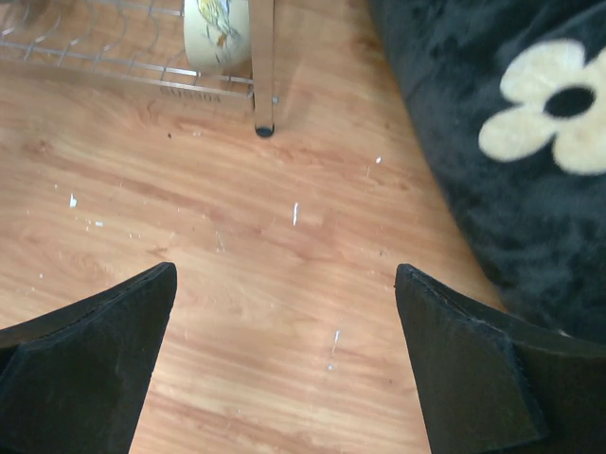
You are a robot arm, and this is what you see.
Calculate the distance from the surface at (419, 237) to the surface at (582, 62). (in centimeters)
About 22.8 cm.

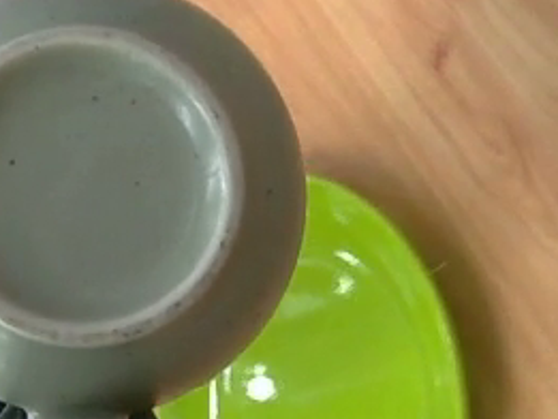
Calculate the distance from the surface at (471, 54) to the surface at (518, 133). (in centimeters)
About 2.8 cm.

